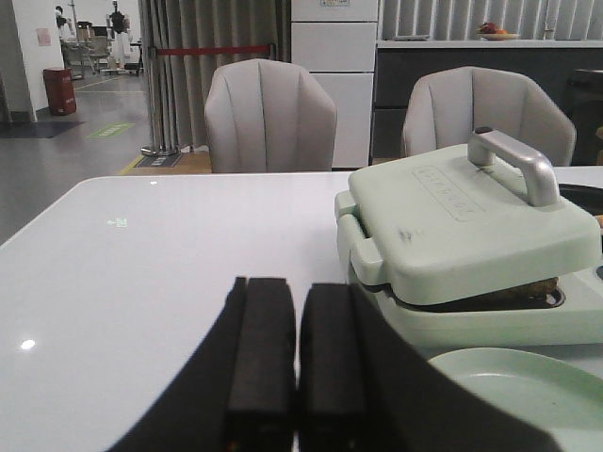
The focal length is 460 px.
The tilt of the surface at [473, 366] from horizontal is 57 deg.
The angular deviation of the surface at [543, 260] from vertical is 4 deg.
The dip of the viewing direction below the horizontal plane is 23 deg.
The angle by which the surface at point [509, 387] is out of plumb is 75 deg.
